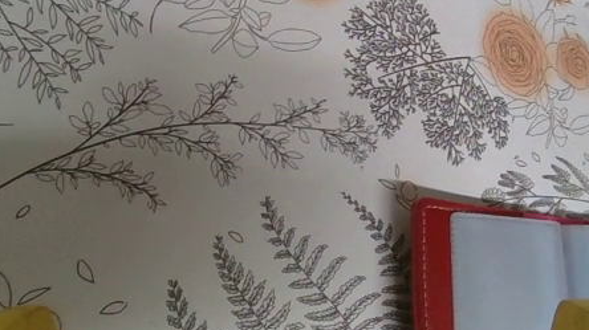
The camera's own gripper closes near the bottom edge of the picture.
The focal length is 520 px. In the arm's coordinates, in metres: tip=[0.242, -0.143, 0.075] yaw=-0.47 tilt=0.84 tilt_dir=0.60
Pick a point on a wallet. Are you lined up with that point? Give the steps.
Wallet: pixel (492, 309)
Where the gripper would land if it went straight down: (203, 308)
Gap right in the picture ≈ 0.100 m
Gap up in the picture ≈ -0.004 m
Picture right, in the arm's axes = (cos(yaw), sin(yaw)) = (cos(-0.47), sin(-0.47)) = (0.892, -0.453)
Picture up, in the arm's axes = (-sin(yaw), cos(yaw)) = (0.453, 0.892)
Move = gap right × picture right + gap up × picture up = 0.100 × (0.892, -0.453) + (-0.004) × (0.453, 0.892) = (0.087, -0.049) m
New position = tip + move = (0.242, -0.143) + (0.087, -0.049) = (0.329, -0.192) m
Distance to move = √(0.087² + (-0.049)²) = 0.100 m
Lined up (within 0.02 m)? 0.100 ≥ 0.02, so no
